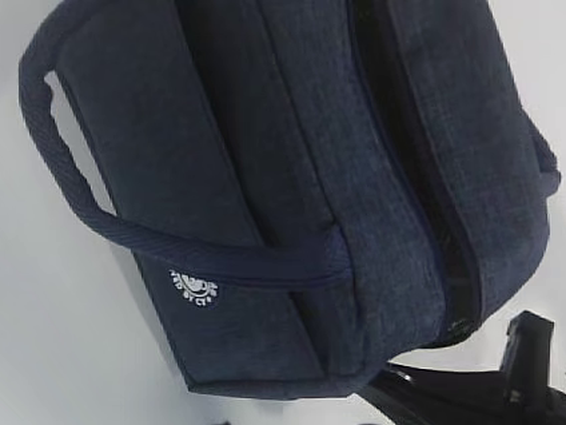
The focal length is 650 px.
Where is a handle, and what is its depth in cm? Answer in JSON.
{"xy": [314, 263], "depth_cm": 23.3}
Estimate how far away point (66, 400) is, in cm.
35.6
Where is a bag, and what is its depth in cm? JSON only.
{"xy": [329, 170], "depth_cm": 23.0}
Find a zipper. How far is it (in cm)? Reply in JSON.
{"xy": [382, 66], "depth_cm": 25.8}
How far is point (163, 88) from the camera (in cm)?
25.2
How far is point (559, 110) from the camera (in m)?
0.560
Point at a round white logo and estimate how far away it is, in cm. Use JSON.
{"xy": [200, 293], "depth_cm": 31.0}
